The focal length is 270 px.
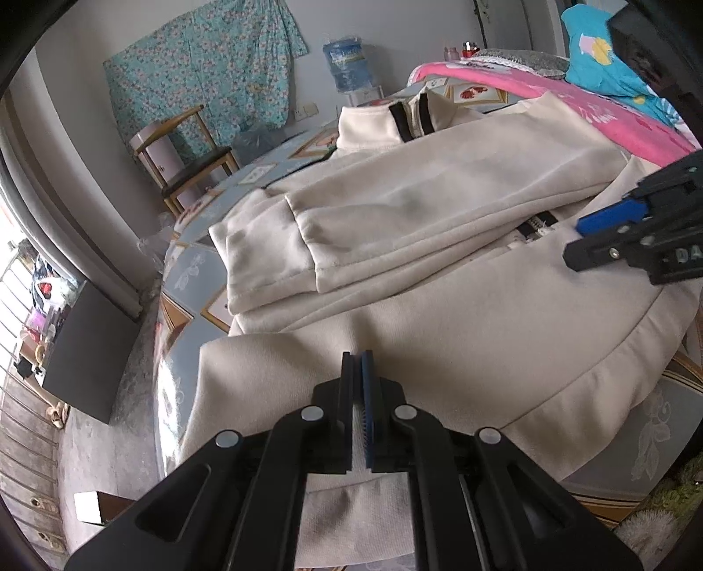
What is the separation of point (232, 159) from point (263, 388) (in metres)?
1.255

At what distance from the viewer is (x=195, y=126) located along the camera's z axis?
1265mm

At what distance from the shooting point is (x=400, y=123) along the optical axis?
26.3 cm

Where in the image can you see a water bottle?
[349,66]

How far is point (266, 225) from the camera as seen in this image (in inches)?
8.81

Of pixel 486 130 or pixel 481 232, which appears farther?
pixel 486 130

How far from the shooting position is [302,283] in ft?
0.549

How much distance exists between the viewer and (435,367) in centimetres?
11.4

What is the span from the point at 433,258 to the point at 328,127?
0.444m

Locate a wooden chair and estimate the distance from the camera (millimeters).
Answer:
[189,154], 1369 millimeters

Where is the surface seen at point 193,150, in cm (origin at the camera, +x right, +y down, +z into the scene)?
(-104.7, -95.9, 136.6)

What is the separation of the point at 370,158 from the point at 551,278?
204mm

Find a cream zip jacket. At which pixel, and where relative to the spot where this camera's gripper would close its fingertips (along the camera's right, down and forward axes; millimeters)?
(440,334), offset (42, -16, -8)

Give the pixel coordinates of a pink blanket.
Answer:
[615,119]

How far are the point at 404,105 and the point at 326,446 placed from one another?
1.065 ft

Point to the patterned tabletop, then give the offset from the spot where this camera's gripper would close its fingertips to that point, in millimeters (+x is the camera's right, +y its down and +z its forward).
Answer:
[193,272], offset (-175, -60, 131)

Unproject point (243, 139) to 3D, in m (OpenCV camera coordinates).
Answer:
(-0.652, -0.943, 1.331)

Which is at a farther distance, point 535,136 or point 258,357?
point 535,136

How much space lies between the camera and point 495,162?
0.677 ft

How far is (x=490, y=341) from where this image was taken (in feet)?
0.369

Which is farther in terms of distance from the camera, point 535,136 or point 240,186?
point 240,186

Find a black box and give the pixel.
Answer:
(88, 352)

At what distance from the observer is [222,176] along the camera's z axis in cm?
154.0
